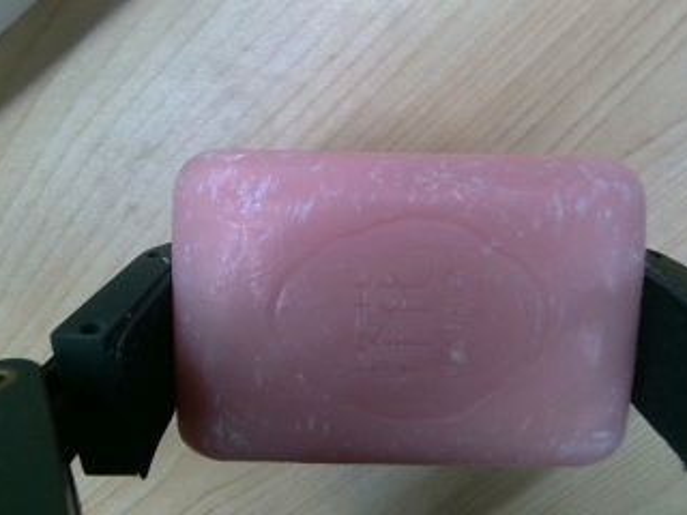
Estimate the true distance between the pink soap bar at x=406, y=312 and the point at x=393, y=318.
0.2 cm
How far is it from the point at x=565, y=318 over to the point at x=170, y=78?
10.6 cm
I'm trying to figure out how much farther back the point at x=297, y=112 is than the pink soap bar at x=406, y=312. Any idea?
4.9 cm
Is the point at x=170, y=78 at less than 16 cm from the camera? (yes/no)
yes
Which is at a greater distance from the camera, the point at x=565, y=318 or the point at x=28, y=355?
the point at x=28, y=355
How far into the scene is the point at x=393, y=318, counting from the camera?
7.0 cm
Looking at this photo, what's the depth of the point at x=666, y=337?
7.1 cm
